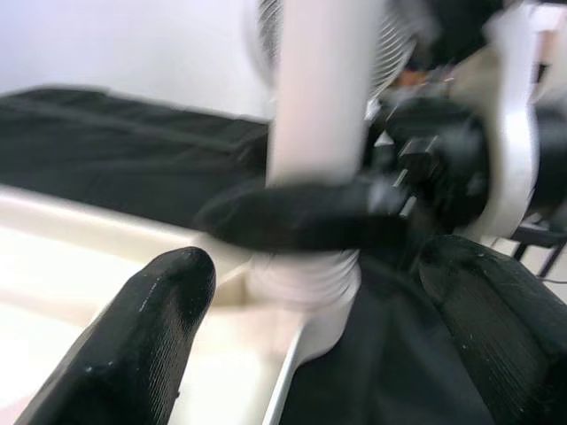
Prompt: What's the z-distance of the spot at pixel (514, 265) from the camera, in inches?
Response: 3.0 in

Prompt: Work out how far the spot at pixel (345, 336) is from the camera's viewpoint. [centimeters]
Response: 21.4 cm

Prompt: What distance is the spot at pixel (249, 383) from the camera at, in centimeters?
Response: 17.3 cm

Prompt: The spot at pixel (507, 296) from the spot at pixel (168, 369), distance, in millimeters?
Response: 66 mm

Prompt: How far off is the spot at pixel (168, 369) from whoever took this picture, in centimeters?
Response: 6.9 cm

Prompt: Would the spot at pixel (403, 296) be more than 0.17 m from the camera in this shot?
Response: yes

